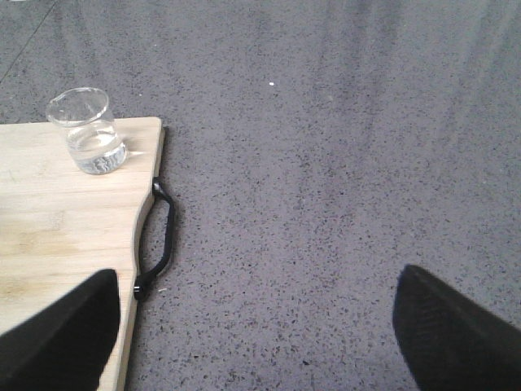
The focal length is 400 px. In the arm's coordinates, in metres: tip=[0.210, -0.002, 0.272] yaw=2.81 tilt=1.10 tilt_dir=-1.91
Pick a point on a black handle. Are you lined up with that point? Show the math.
Black handle: at (143, 280)
Where the gripper would land if lowered straight down: below the picture
Error right in the picture ≈ -0.087 m
Error up in the picture ≈ 0.093 m
Picture right, in the arm's axes = (cos(yaw), sin(yaw)) = (cos(2.81), sin(2.81)) = (-0.946, 0.326)
Picture up, in the arm's axes = (-sin(yaw), cos(yaw)) = (-0.326, -0.946)
Move = error right * picture right + error up * picture up = -0.087 * (-0.946, 0.326) + 0.093 * (-0.326, -0.946) = (0.052, -0.116) m
Goal = tip + move = (0.210, -0.002) + (0.052, -0.116) = (0.262, -0.118) m
Distance to move = sqrt(0.052^2 + (-0.116)^2) = 0.127 m
Lined up (within 0.02 m)? 0.127 >= 0.02, so no
